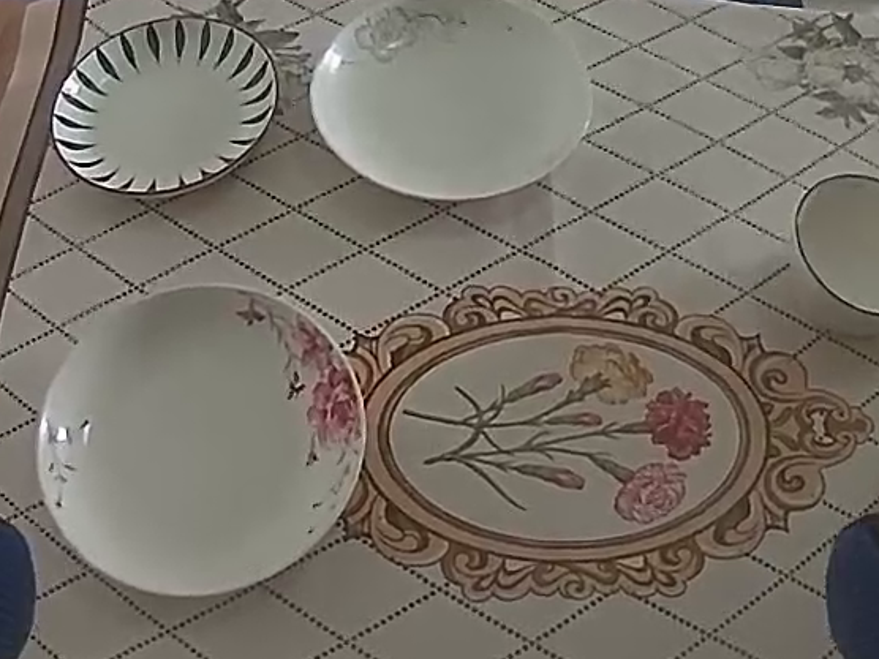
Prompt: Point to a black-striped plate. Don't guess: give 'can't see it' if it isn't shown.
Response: column 168, row 111

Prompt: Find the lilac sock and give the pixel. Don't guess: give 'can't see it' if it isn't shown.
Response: can't see it

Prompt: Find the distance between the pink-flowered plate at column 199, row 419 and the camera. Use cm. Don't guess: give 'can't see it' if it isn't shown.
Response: 57.3 centimetres

